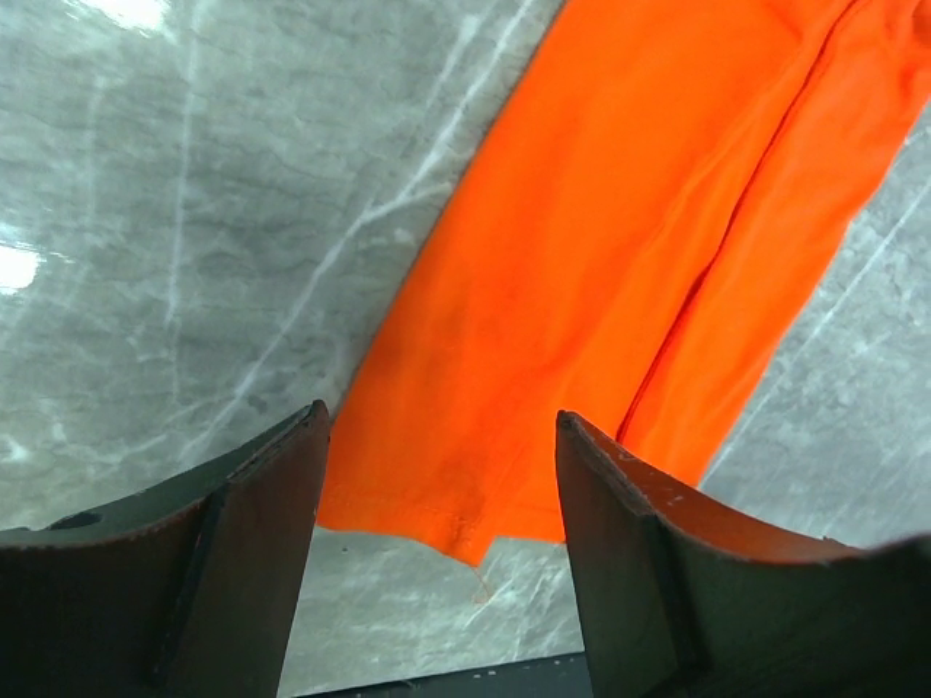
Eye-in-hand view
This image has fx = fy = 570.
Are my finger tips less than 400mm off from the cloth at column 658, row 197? Yes.
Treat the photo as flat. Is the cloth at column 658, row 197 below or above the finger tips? Above.
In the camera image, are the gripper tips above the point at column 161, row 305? No.
